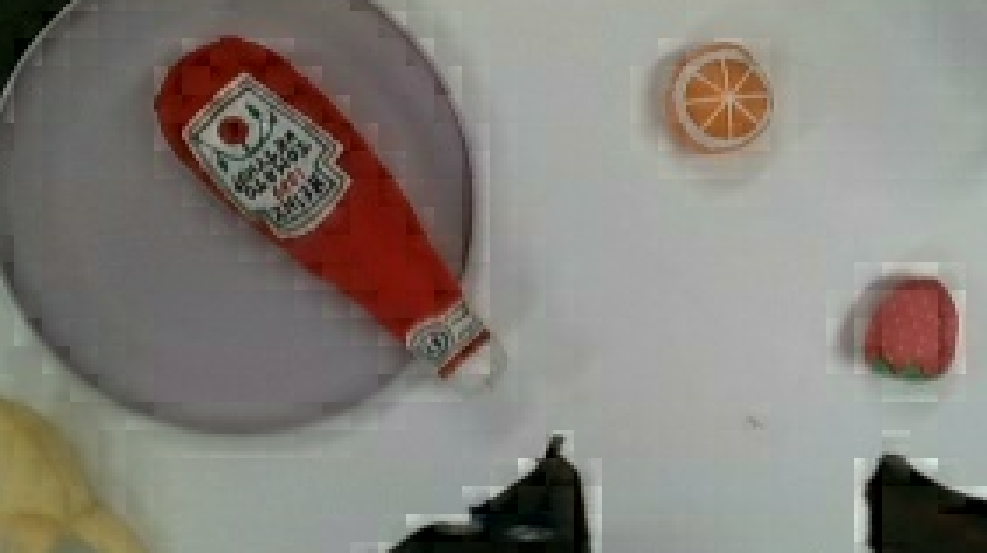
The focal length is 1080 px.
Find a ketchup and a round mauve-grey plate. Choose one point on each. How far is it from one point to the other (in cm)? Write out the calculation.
Ketchup: at (313, 197), depth ~ 50.4 cm
Round mauve-grey plate: at (92, 320), depth ~ 54.2 cm
Offset across the image ~ 13.1 cm
Depth offset = 54.2 - 50.4 = 3.8 cm
Total distance = sqrt(offset across the image**2 + depth offset**2) = sqrt(13.1**2 + 3.8**2) = 13.6 cm
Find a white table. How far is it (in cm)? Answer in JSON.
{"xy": [673, 302], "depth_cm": 55.6}
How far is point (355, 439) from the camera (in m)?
0.552
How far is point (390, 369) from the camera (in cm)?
54.6
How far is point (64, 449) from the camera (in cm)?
54.3
